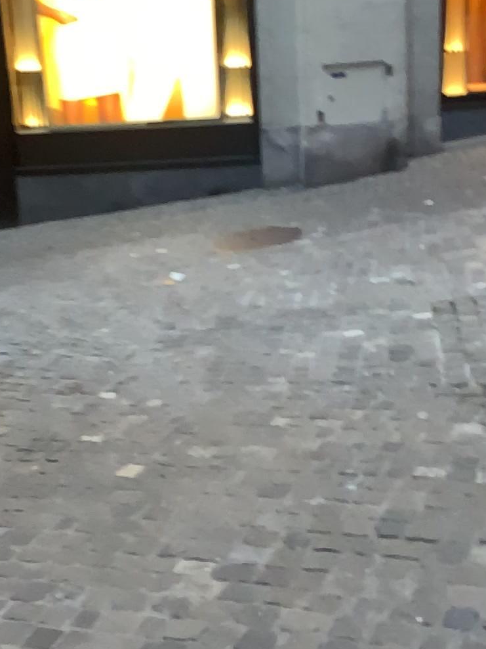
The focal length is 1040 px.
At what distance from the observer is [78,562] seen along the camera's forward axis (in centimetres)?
282

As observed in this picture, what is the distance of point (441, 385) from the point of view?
13.2 feet

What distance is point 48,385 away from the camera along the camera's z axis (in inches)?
178

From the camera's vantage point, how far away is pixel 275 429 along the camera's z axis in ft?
12.2

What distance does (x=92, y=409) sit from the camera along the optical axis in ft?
13.7

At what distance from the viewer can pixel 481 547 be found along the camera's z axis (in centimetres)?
266

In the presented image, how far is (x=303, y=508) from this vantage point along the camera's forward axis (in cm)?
303
